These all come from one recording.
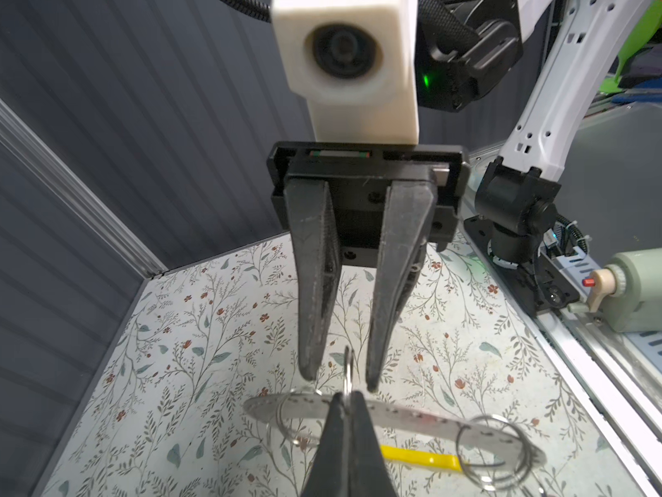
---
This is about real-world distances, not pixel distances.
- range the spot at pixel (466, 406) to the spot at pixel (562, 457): 9.0 cm
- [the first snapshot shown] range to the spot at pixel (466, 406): 31.4 cm
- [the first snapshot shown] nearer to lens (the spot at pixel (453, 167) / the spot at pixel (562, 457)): The spot at pixel (453, 167)
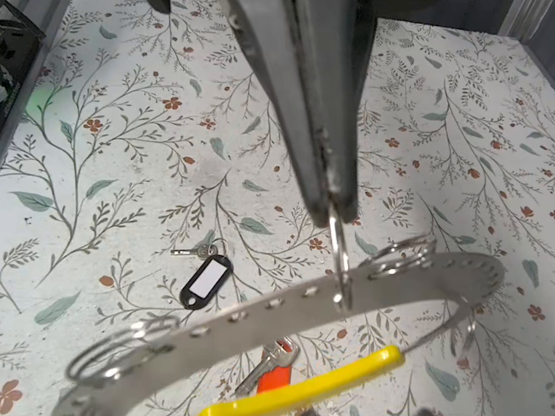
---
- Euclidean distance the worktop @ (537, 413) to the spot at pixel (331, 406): 17.1 cm
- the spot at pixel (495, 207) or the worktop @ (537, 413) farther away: The spot at pixel (495, 207)
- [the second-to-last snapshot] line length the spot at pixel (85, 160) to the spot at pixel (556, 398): 86.4 cm
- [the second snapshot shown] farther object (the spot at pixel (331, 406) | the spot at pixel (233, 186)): The spot at pixel (233, 186)
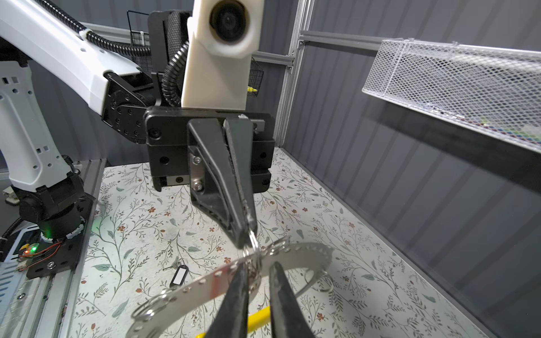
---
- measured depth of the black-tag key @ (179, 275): 39.3 cm
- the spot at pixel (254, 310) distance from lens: 36.4 cm
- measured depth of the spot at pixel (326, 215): 60.7 cm
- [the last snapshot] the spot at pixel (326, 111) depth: 73.3 cm
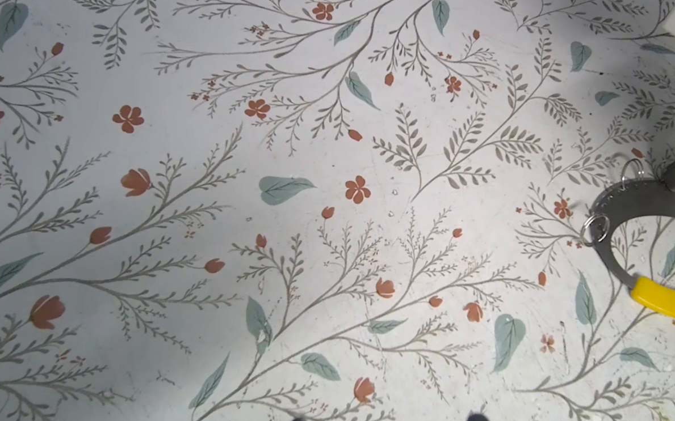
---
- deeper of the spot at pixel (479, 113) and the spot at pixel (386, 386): The spot at pixel (479, 113)
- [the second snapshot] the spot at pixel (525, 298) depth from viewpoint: 37.0 cm
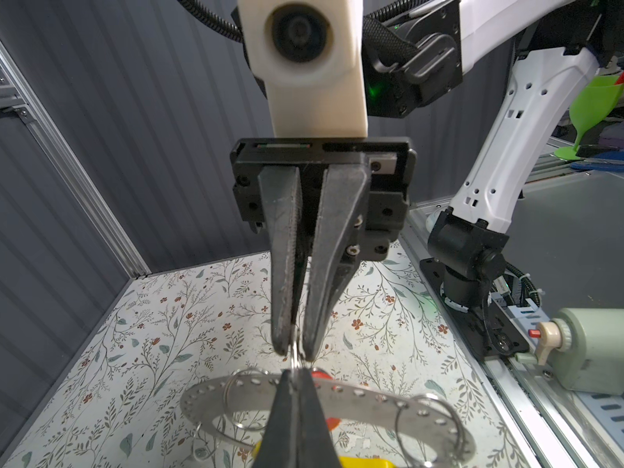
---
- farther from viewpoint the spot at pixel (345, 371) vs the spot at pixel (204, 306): The spot at pixel (204, 306)
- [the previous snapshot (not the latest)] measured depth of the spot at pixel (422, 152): 25.4 cm
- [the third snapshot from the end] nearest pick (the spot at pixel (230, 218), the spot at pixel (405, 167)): The spot at pixel (230, 218)
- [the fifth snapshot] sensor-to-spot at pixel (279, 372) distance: 41.1 cm
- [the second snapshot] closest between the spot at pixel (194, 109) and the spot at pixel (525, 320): The spot at pixel (525, 320)
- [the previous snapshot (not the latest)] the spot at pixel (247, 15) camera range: 28.0 cm
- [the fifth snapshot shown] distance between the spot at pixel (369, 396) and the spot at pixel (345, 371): 33.1 cm
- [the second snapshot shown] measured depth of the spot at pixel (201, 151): 44.8 cm
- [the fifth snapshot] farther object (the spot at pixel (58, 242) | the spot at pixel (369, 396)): The spot at pixel (58, 242)
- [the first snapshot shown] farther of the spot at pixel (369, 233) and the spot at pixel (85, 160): The spot at pixel (85, 160)
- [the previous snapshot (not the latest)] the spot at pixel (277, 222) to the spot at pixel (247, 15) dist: 14.4 cm
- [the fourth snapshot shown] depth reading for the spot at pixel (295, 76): 26.7 cm
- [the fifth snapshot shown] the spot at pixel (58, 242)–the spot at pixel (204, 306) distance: 35.6 cm
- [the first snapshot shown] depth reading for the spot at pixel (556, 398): 29.1 cm
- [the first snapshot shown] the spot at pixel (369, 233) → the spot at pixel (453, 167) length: 5.4 cm
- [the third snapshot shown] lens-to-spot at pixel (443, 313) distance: 41.3 cm
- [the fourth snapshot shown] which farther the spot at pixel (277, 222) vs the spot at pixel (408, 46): The spot at pixel (408, 46)
